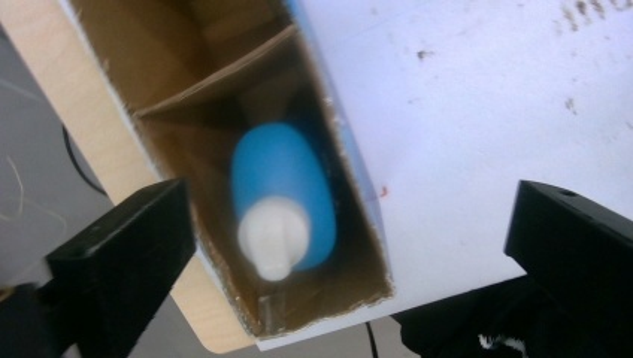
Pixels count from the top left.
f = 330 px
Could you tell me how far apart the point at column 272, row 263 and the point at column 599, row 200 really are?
346 mm

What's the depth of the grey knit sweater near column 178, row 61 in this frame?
I'd need a view that shows the grey knit sweater, and this one doesn't.

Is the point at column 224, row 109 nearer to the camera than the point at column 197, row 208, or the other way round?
The point at column 197, row 208 is nearer the lens.

